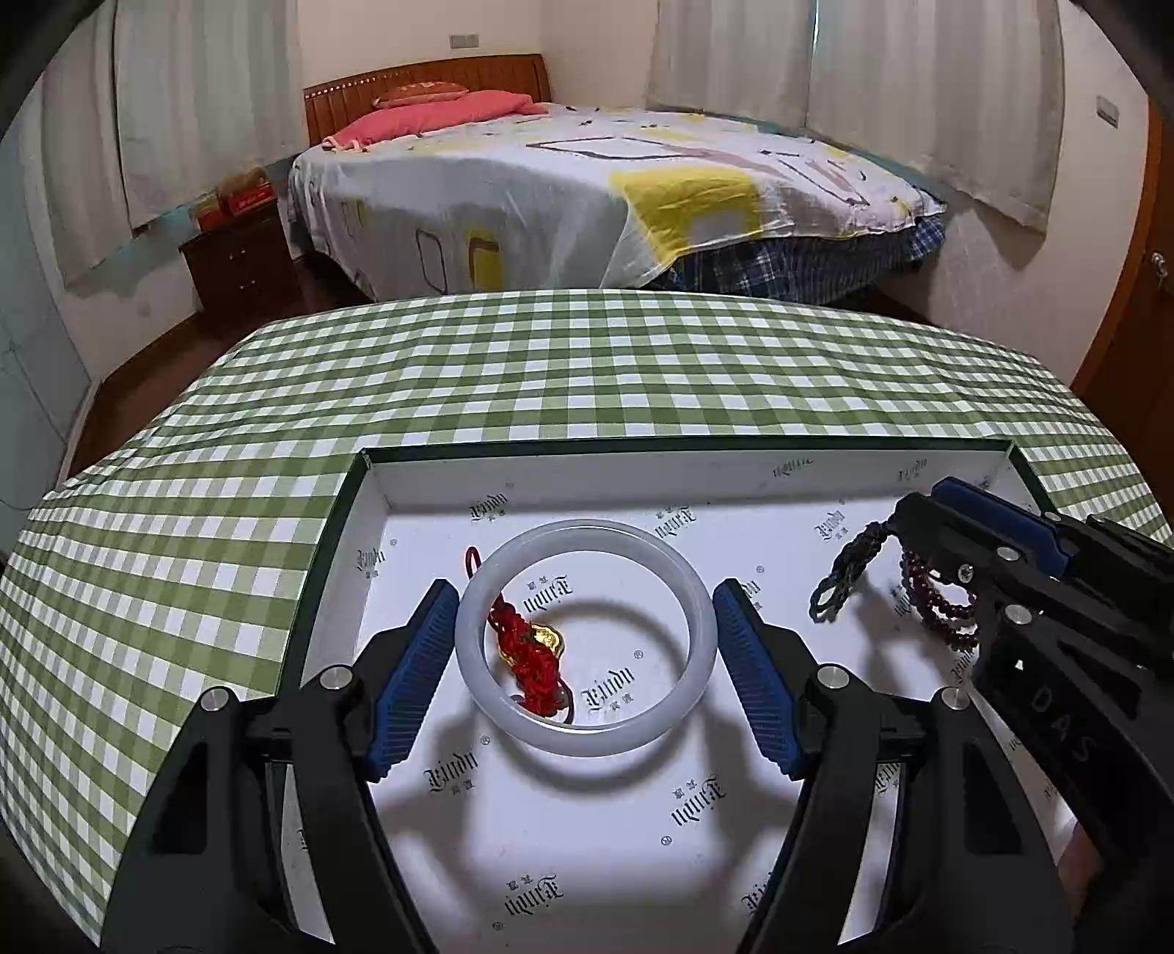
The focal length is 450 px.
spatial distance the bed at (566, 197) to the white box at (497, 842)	47.0 centimetres
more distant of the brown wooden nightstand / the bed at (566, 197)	the brown wooden nightstand
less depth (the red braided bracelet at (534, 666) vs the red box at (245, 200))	the red braided bracelet
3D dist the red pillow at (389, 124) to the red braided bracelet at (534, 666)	201.6 centimetres
